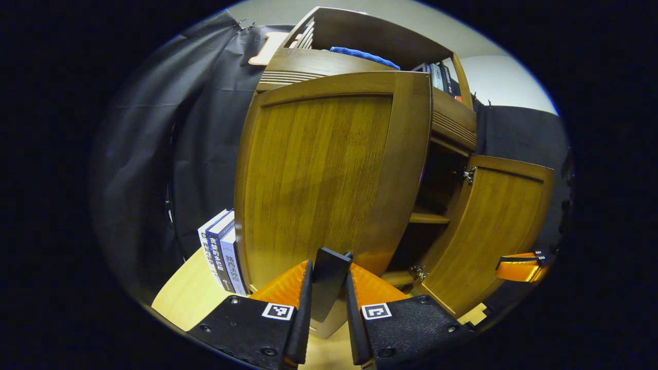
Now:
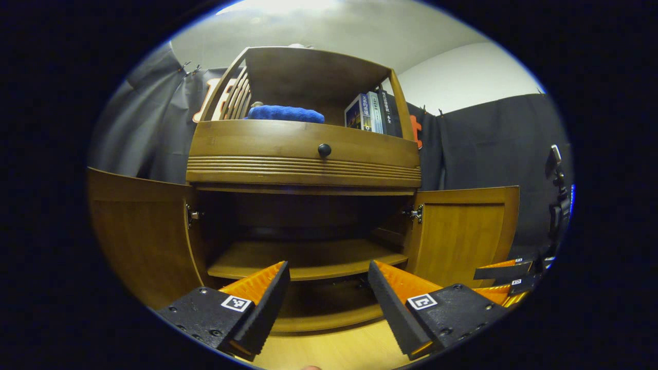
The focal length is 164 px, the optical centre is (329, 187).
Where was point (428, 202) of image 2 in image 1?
[481, 166]
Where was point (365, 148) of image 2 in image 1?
[437, 100]
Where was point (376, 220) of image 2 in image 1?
[422, 180]
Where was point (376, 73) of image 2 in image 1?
[438, 51]
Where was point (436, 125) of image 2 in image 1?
[483, 114]
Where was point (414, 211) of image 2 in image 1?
[466, 172]
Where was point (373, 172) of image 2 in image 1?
[442, 123]
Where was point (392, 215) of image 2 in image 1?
[441, 175]
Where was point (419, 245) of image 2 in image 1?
[464, 207]
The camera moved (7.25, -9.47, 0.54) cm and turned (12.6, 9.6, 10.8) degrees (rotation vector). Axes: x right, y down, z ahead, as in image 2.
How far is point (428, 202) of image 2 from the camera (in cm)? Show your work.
Same point in image 1: (481, 166)
Lens distortion: too large to triangulate
Depth by eye ≈ 32.1 cm
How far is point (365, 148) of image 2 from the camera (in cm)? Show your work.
Same point in image 1: (437, 100)
Lens distortion: too large to triangulate
Depth by eye ≈ 33.4 cm
